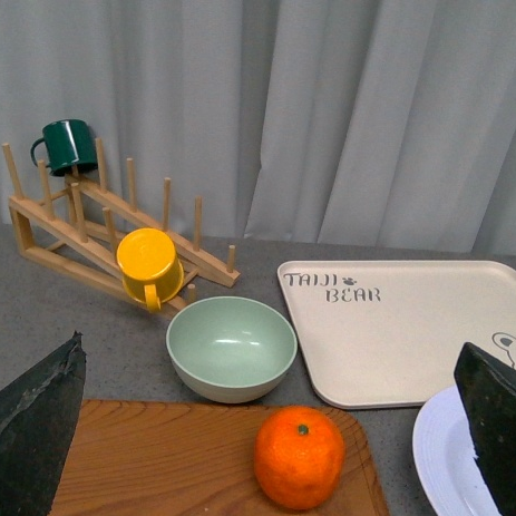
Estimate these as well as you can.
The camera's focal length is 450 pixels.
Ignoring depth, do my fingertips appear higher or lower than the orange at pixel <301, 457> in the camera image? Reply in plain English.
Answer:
The fingertips are higher in the camera image.
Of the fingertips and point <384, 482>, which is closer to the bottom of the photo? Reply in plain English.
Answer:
Point <384, 482> is nearer the bottom of the photo than the fingertips.
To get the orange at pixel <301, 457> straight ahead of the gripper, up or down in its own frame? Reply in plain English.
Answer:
For pointing at the orange at pixel <301, 457>, the required vertical shift in the gripper's own frame is down.
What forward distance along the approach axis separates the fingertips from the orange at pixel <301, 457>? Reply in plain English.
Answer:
The approach-axis offset between the TCP and the orange at pixel <301, 457> is 13.7cm.
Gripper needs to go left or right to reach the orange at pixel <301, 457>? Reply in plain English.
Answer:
Measured against the claw, the orange at pixel <301, 457> lies right.
